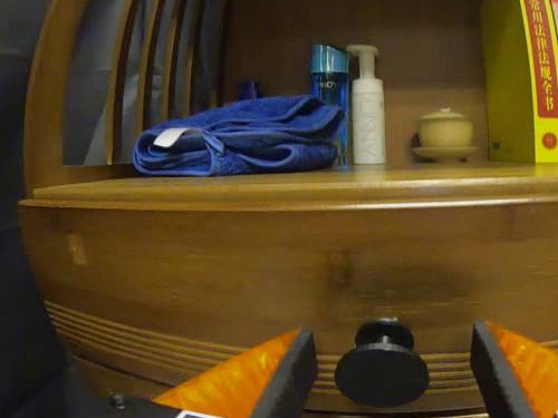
<question>How far does the knob @ (382,363) lie from the point of view of this shot? [mm] Return JSON.</question>
<answer>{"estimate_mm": 137}</answer>
<question>What distance separates pixel (288,144) from the camera? [mm] Return JSON.</question>
<answer>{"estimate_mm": 295}</answer>
<question>What is the depth value of the counter @ (385,190)? [mm] Return JSON.</question>
<answer>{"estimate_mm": 165}</answer>
<question>Out of pixel (329,239) and pixel (446,84), which one is the farther away? Return JSON.</question>
<answer>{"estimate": "pixel (446,84)"}</answer>
